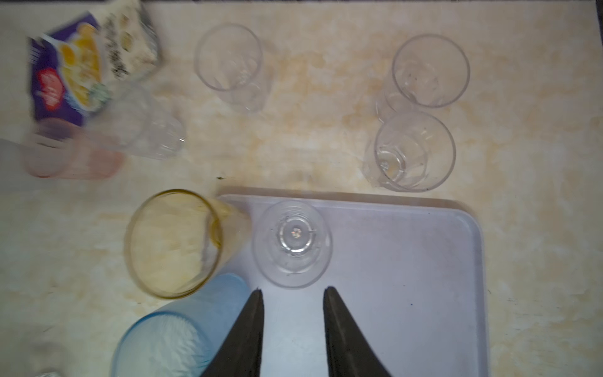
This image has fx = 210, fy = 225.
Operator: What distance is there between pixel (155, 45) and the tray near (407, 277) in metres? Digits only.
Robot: 0.512
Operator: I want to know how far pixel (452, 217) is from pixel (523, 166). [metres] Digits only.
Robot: 0.126
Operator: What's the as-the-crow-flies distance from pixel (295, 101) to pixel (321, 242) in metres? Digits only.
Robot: 0.206
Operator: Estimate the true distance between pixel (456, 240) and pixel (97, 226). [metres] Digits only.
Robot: 0.529
